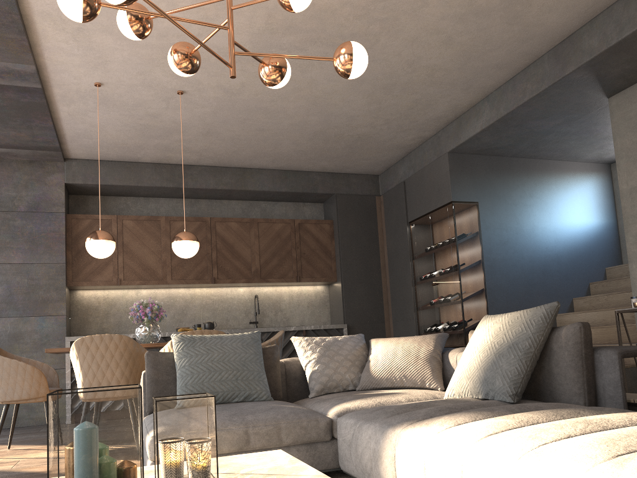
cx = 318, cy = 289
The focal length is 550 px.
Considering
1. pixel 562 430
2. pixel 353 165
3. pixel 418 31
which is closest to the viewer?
pixel 562 430

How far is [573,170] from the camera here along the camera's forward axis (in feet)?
22.2

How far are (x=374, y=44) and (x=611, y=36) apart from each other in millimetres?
1769

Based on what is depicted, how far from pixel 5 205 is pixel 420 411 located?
19.0 ft

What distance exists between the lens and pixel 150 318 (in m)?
4.58

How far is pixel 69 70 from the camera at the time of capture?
4536 millimetres

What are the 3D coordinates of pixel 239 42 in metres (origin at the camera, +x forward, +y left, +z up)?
(4.28, 0.61, 1.93)

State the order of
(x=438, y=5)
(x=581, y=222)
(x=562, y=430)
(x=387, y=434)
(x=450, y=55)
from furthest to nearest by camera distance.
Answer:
(x=581, y=222) > (x=450, y=55) > (x=438, y=5) > (x=387, y=434) > (x=562, y=430)

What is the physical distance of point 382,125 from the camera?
6.07 metres

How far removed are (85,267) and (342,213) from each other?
334 cm

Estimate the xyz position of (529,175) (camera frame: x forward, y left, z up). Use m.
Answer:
(6.53, -2.50, 1.35)

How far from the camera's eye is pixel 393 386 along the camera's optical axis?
3.21 meters

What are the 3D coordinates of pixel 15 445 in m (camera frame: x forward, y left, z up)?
(4.57, 2.52, -1.30)

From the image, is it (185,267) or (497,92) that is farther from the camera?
(185,267)

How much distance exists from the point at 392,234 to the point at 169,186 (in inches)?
117

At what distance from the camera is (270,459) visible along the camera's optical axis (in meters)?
1.66

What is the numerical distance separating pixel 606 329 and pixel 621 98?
7.09ft

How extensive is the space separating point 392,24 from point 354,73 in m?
1.55

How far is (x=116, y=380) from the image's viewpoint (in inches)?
149

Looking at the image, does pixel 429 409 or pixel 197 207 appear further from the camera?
pixel 197 207

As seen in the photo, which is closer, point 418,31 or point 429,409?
point 429,409

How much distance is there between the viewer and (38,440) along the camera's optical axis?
4832 mm

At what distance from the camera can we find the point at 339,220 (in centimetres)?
751
